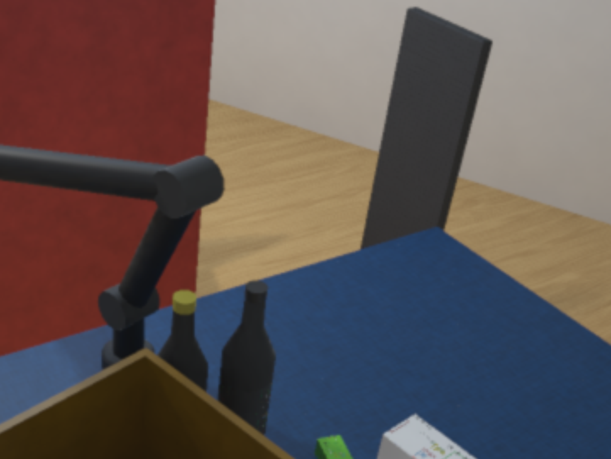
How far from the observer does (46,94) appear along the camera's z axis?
6.555ft

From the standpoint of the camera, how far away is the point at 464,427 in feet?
4.544

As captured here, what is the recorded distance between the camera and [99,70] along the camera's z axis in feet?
6.739

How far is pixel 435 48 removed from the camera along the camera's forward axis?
216.2 cm

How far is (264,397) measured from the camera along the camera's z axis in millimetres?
1189

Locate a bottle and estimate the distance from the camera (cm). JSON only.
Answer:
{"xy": [249, 363], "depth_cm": 114.7}

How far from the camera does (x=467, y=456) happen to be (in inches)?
35.95
